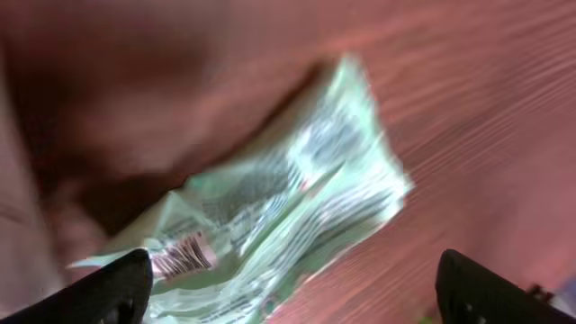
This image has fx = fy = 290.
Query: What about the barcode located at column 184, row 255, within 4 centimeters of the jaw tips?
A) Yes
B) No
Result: B)
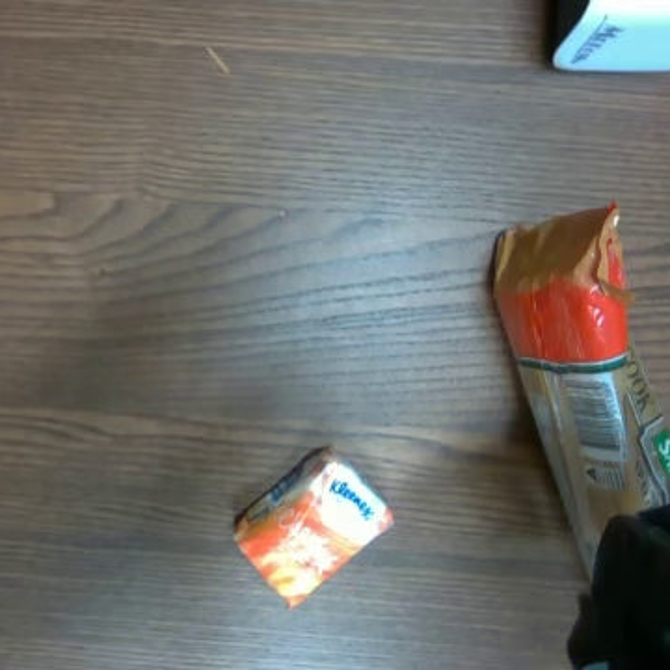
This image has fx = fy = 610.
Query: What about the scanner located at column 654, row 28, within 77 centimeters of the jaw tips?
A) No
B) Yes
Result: B)
